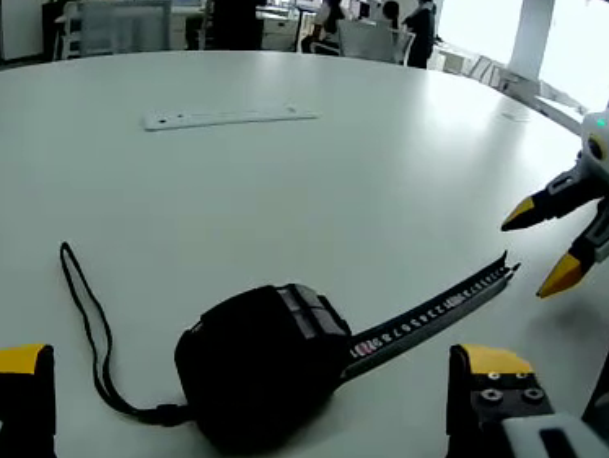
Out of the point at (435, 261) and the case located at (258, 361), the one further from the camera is the point at (435, 261).
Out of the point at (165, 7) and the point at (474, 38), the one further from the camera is the point at (474, 38).
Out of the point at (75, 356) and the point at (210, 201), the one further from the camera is the point at (210, 201).
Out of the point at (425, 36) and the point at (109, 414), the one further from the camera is the point at (425, 36).
